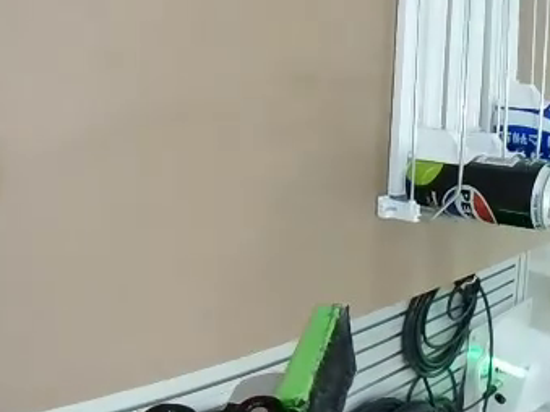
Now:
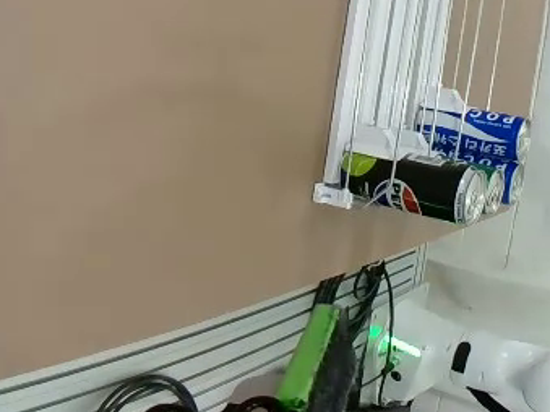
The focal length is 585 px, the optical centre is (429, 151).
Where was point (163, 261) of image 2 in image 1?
[200, 290]
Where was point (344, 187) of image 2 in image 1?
[410, 198]
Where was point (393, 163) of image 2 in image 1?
[459, 167]
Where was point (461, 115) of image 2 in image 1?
[539, 111]
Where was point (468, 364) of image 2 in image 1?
out of view
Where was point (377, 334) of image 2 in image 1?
[477, 356]
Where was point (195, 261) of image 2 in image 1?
[239, 289]
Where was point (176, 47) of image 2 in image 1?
[193, 56]
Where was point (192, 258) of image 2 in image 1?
[235, 285]
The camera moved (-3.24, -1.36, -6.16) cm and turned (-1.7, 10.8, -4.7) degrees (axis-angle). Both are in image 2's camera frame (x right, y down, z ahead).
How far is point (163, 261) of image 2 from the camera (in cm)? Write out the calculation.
In image 1: (200, 290)
Lens distortion: too large to triangulate
Estimated depth ≈ 39.9 cm
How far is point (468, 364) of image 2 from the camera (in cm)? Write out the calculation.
In image 1: out of view, so can't triangulate
Estimated depth ≈ 100.6 cm
